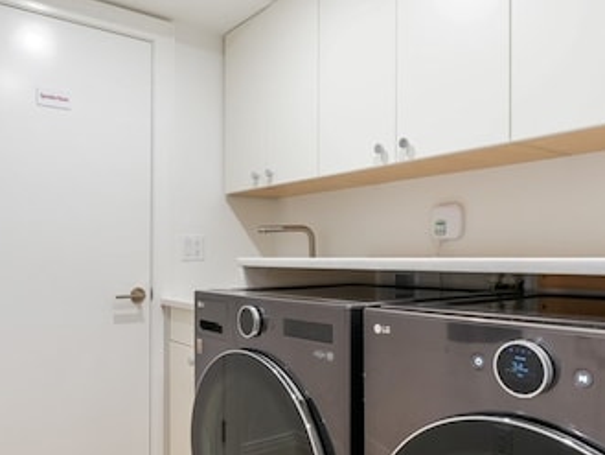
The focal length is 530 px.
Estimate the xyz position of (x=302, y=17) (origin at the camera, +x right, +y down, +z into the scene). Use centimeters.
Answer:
(-1, -77, 204)

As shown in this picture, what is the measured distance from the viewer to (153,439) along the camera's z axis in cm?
217

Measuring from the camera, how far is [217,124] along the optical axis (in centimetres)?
248

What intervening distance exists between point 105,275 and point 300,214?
908mm

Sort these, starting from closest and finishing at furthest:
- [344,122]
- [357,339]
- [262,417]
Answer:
[357,339] → [262,417] → [344,122]

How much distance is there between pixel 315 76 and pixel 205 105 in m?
0.68

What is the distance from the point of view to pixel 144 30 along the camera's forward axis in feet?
7.39

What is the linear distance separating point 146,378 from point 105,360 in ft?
0.64

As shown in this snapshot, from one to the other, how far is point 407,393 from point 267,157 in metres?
1.42

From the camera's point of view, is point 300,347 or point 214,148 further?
point 214,148

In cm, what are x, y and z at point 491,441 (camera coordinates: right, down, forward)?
(29, 33, 81)

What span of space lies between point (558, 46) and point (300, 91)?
3.11 ft

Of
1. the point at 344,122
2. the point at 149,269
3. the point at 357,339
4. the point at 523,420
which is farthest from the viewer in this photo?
the point at 149,269

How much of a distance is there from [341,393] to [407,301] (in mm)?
279

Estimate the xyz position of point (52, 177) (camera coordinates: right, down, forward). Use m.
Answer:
(-0.95, -0.18, 1.99)

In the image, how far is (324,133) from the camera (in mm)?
1932

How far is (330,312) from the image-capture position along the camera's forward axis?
1.09m

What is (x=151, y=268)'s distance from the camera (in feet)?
7.25

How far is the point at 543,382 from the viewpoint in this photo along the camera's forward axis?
2.47 feet

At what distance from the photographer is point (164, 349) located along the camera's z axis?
223 cm

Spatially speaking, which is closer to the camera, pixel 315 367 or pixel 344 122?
pixel 315 367

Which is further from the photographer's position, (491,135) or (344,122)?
(344,122)

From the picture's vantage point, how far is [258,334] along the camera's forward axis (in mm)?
1273
